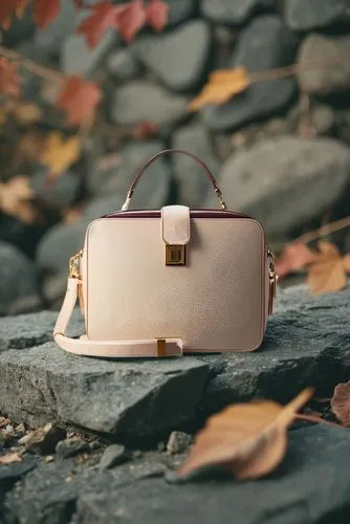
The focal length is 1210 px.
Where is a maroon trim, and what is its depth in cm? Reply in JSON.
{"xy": [191, 214], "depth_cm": 125.8}
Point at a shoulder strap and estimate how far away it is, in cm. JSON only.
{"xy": [107, 345], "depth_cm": 124.8}
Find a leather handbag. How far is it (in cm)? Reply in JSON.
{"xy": [169, 282], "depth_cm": 124.7}
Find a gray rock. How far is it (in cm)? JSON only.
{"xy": [258, 58], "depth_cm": 204.0}
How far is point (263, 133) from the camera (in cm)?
206.4
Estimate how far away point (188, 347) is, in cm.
126.3
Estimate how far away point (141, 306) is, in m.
1.249
